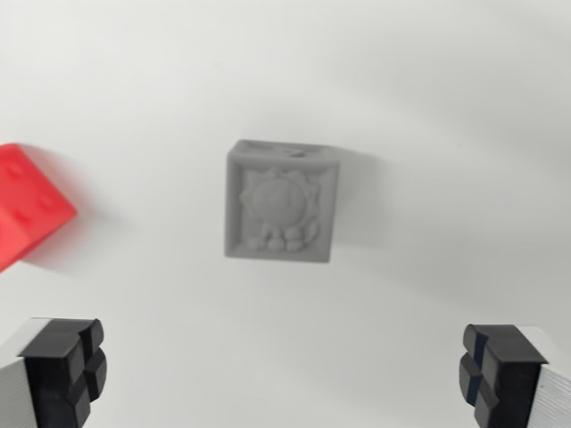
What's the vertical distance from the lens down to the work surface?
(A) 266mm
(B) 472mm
(A) 266mm
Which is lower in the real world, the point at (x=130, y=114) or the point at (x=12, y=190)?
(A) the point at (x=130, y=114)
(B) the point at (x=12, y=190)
(A) the point at (x=130, y=114)
